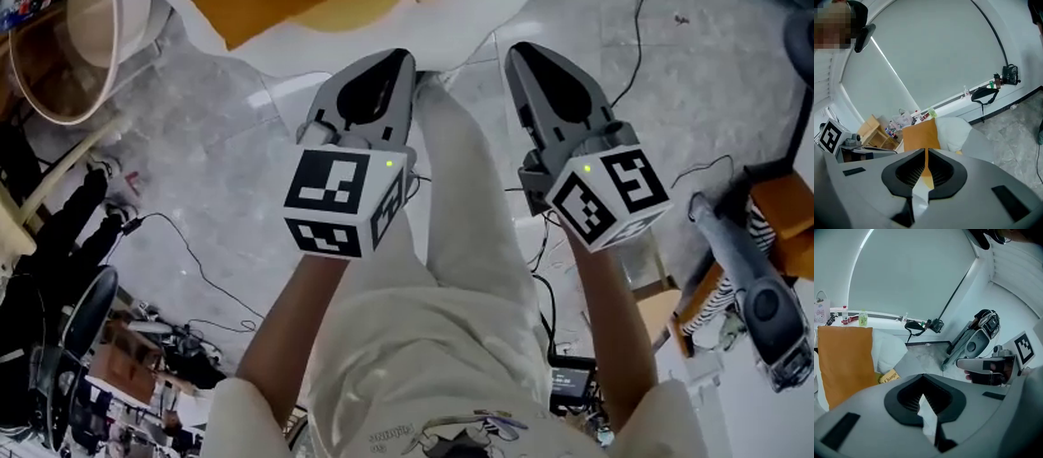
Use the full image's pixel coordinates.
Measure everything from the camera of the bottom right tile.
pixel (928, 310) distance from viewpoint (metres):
1.26
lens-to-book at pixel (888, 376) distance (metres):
0.45
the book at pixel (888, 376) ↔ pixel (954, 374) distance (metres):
1.33
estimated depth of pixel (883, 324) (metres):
0.76
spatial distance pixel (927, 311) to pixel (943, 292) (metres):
0.51
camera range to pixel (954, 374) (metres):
1.37
